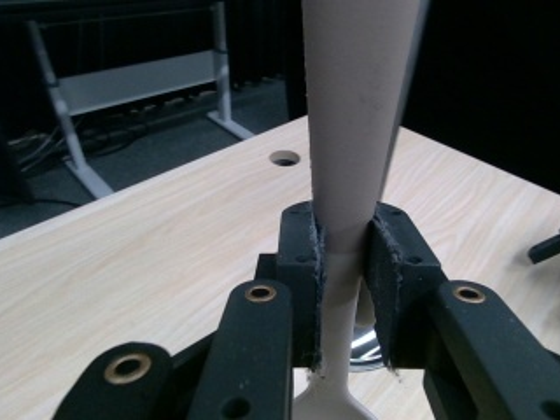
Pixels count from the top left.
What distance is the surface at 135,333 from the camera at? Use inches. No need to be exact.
14

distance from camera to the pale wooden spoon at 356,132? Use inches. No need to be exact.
3

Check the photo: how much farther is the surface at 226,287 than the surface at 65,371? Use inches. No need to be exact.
3

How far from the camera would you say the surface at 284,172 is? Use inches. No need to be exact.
23

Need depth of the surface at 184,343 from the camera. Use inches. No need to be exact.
14

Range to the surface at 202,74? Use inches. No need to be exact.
76

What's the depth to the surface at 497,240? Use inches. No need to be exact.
19

